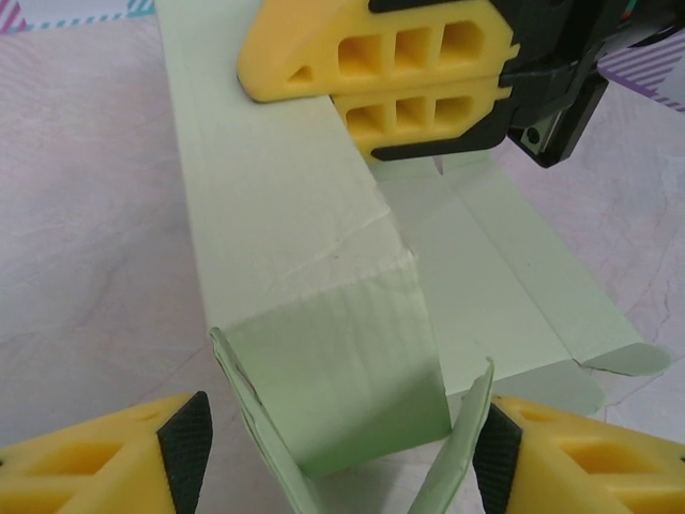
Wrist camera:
Report the depth value at the point at 288,454. Measure in centimetres. Just the number.

8.5

how far away is the point at 223,156 from the camera in this shot
Measure in centimetres. Just the number.

9.4

Report the depth value at the point at 232,312. Measure in centimetres. Just the number.

7.3

How far is the point at 290,38 from me, looking through this camera? Measure in centimetres. Just the number.

9.3

